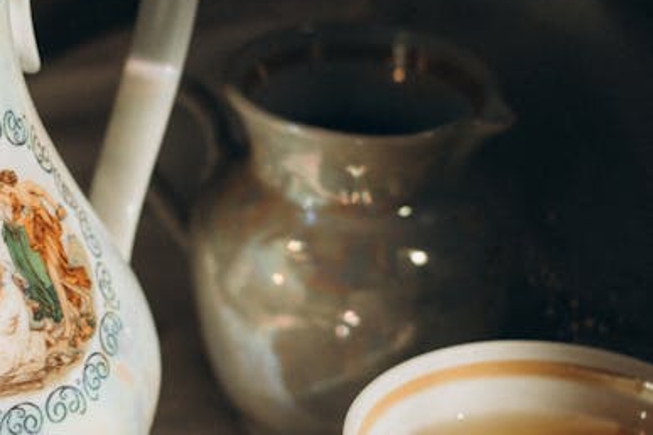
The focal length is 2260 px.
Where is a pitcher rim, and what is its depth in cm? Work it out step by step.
Position in the image: (382, 36)
Edge pixels: (230, 59), (507, 103)
Size in the image = √((507 - 230)² + (103 - 59)²) = 280 px
Real size ≈ 8.0 cm
Depth = focal length × real size / size in the image = 2260 × 8.0 / 280 = 64.6 cm
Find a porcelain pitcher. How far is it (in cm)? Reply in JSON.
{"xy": [345, 223], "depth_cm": 62.7}
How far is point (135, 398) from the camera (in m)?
0.578
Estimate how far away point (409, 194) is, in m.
0.626
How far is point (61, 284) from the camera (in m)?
0.557
